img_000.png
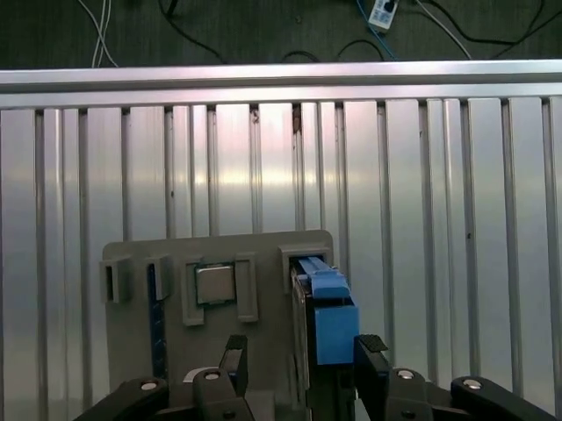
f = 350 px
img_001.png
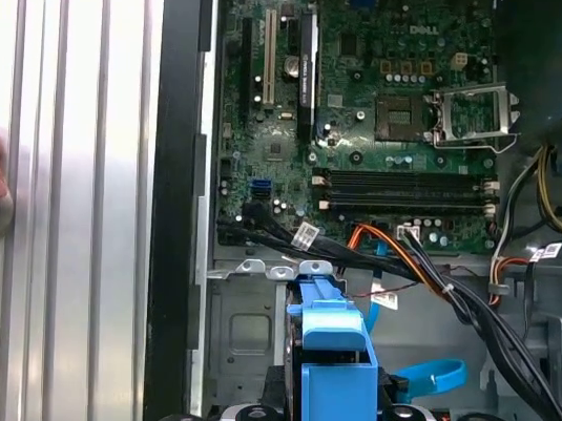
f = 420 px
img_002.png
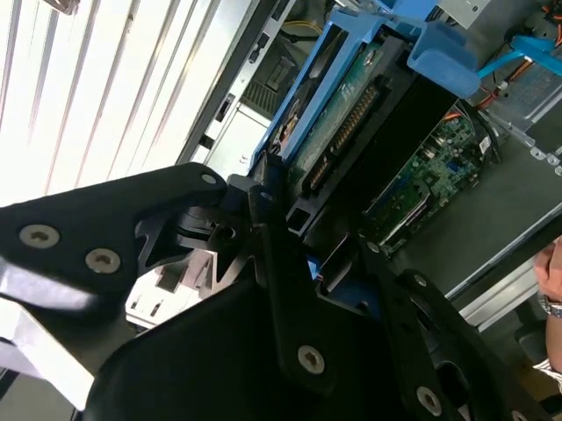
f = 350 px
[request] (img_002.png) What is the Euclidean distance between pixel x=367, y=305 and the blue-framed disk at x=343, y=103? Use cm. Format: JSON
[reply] {"estimate_cm": 6.9}
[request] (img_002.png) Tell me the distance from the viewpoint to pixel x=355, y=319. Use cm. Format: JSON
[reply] {"estimate_cm": 8.6}
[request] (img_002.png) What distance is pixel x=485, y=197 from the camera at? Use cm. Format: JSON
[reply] {"estimate_cm": 44.8}
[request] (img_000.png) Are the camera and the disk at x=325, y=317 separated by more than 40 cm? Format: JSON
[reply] {"estimate": false}
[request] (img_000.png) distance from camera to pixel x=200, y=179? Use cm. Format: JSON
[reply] {"estimate_cm": 32.3}
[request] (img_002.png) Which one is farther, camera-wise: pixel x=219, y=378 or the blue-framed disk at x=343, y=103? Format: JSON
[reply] {"estimate": "blue-framed disk at x=343, y=103"}
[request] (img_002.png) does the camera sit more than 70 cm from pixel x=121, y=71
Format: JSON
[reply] {"estimate": false}
